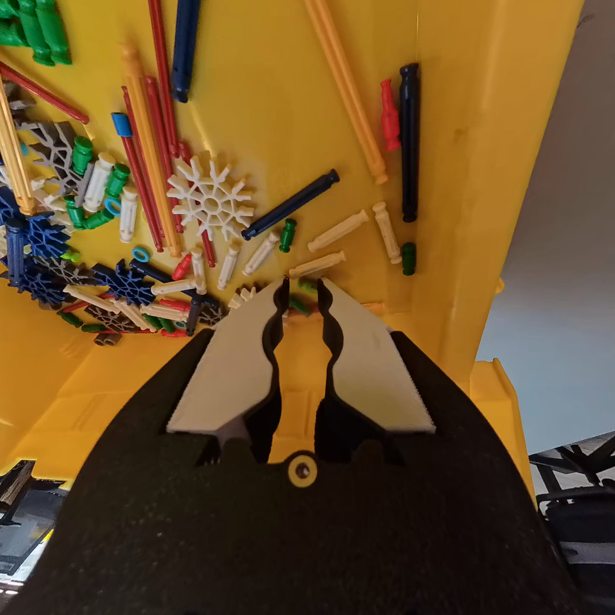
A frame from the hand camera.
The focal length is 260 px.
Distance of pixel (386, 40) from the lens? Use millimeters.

84 millimeters.

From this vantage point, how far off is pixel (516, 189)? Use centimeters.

6.8 centimeters.

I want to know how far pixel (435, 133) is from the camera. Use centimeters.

8.4 centimeters.

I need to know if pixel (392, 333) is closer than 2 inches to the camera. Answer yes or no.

No.

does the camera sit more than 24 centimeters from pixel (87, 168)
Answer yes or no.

No.

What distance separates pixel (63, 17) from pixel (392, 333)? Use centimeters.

15.8 centimeters.

